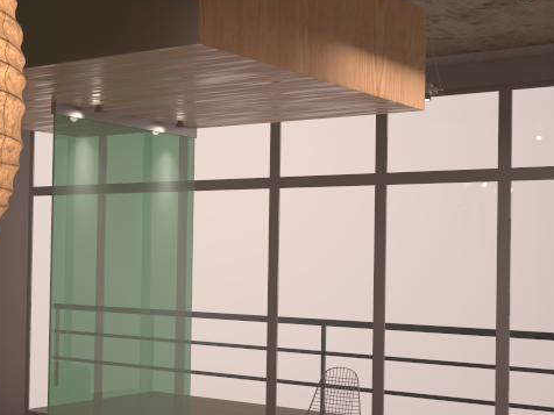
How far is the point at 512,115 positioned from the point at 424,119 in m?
0.71

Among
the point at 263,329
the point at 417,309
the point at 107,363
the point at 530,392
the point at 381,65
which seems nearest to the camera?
the point at 381,65

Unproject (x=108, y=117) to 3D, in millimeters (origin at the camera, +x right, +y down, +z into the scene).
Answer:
(-991, -530, 6013)

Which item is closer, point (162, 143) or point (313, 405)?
point (162, 143)

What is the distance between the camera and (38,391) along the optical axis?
1050cm

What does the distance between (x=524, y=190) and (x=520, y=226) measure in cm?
27

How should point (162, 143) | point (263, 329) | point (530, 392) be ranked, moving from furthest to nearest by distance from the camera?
point (263, 329), point (530, 392), point (162, 143)

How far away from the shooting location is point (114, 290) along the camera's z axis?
19.8 ft

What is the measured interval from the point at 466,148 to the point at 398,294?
4.20 ft

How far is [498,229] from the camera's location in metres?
8.02

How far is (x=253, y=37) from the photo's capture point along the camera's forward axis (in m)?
4.44

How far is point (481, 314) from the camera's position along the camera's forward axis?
8.05 meters

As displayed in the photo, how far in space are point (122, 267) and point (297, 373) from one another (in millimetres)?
3157

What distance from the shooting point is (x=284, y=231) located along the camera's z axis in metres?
9.02

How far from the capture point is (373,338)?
8.51m

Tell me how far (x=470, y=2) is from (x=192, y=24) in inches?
119

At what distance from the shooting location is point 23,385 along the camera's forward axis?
1064 centimetres

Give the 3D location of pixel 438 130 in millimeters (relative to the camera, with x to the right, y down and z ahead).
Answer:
(1259, -603, 8322)

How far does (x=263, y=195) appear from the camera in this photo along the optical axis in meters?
9.15

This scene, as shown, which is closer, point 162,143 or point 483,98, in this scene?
point 162,143

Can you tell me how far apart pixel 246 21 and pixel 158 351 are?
2.69 metres

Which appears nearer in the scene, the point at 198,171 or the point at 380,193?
the point at 380,193

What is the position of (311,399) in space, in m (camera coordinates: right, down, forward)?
(0.29, 1.64, 8.79)
